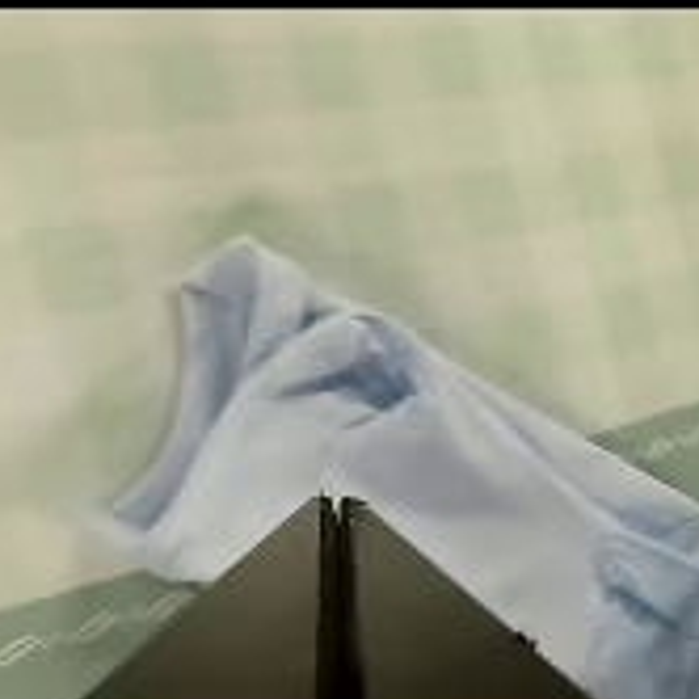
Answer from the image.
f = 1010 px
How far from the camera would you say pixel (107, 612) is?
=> About 0.436 meters
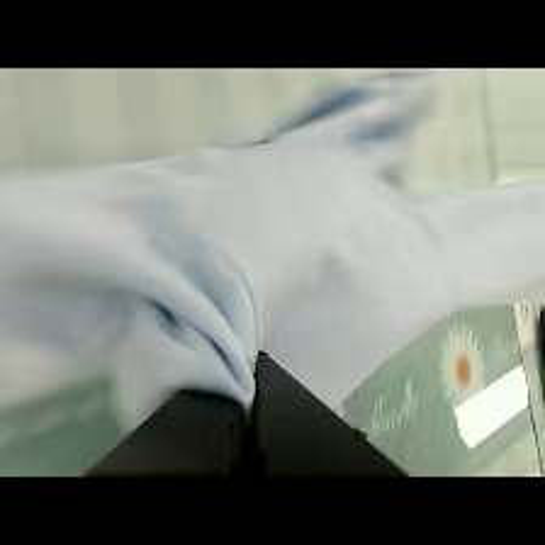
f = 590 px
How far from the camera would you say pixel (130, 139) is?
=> About 0.453 meters
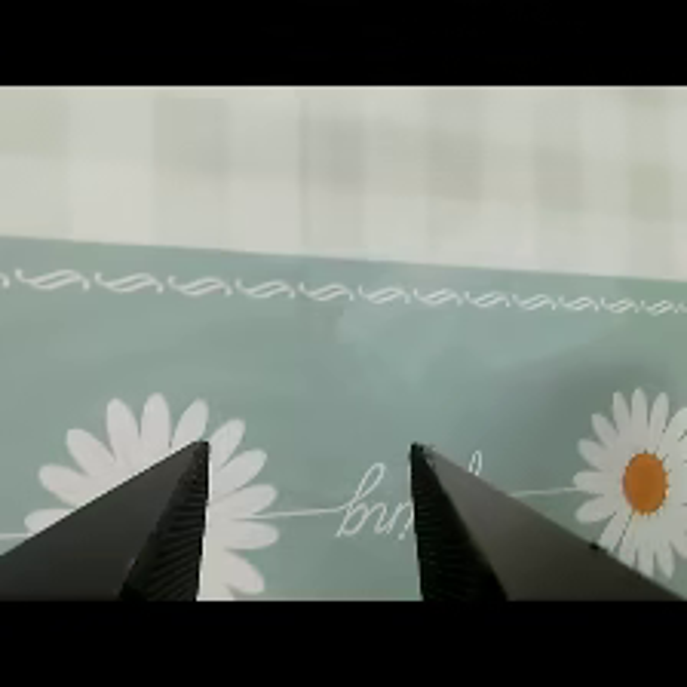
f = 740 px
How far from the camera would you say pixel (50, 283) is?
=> About 0.335 meters
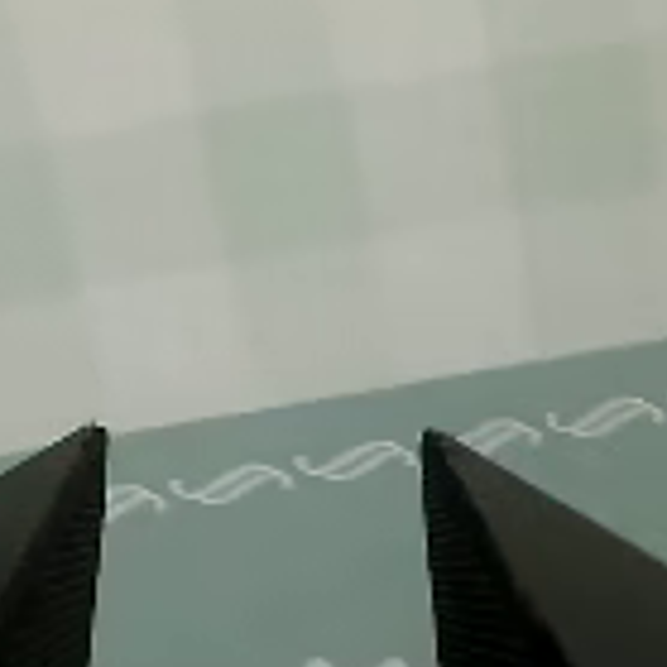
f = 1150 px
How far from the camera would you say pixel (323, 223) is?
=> About 0.301 meters
